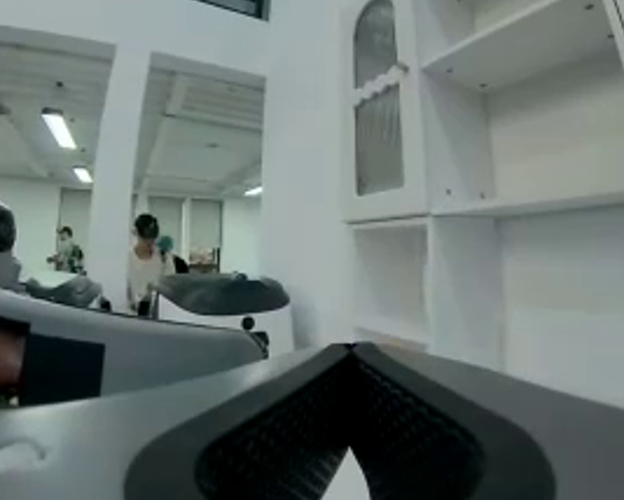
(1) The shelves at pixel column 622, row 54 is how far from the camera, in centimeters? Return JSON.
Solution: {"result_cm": 30.8}
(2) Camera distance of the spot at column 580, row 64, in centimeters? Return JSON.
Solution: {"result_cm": 51.8}
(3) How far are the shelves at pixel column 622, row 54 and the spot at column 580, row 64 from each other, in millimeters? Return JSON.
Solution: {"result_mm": 273}
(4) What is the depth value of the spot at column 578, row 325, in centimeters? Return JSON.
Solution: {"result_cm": 59.5}
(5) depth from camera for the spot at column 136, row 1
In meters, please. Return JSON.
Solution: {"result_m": 1.692}
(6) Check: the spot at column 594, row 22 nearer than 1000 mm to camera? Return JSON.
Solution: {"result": true}
